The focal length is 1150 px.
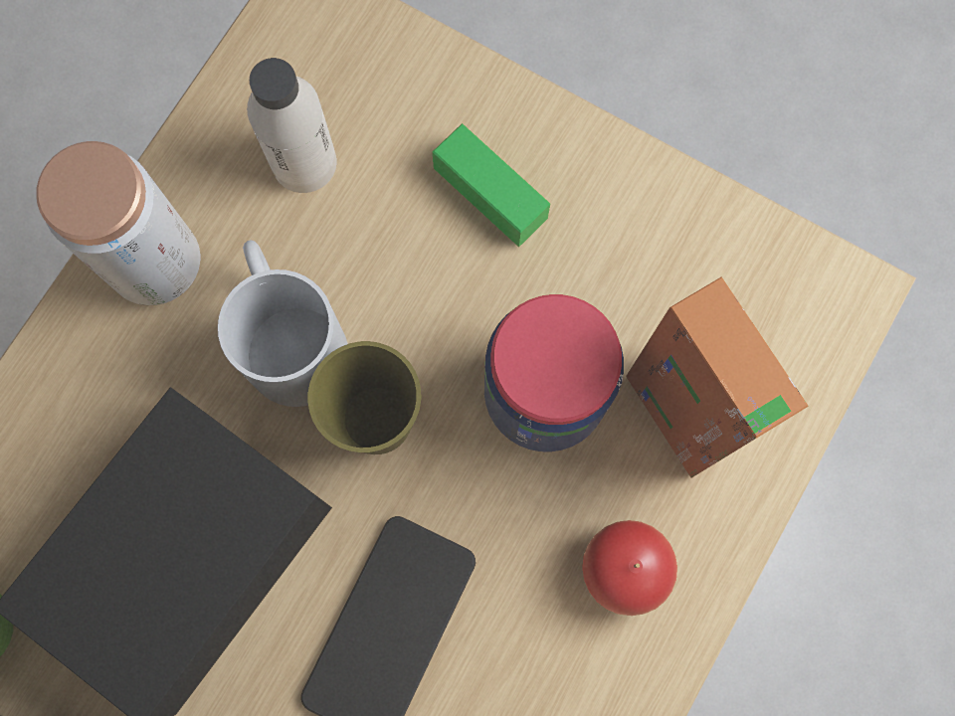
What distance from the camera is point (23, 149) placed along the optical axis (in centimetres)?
184.1

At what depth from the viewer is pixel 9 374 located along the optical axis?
0.831 m

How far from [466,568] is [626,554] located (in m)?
0.116

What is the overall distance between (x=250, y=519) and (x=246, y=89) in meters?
0.346

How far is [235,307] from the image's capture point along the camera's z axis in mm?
765

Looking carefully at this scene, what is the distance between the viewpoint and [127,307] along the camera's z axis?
2.762ft

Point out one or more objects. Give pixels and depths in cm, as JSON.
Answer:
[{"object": "jar", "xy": [551, 372], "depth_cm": 71.1}, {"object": "phone", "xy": [390, 624], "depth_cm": 78.5}]

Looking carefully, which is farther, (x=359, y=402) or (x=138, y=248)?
(x=359, y=402)

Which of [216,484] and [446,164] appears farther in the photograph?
[446,164]

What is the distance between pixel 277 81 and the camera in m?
0.731

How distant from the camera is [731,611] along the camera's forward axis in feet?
2.610

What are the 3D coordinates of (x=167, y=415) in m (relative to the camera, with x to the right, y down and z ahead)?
(-0.200, 0.037, 0.739)

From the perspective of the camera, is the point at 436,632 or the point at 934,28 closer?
the point at 436,632

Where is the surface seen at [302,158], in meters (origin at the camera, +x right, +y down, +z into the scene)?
(-0.122, -0.139, 0.800)

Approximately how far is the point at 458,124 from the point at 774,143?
3.615ft

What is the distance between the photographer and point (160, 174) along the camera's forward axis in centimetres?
86.4

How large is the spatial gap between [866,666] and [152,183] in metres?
1.341

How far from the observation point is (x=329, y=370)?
75.2 centimetres
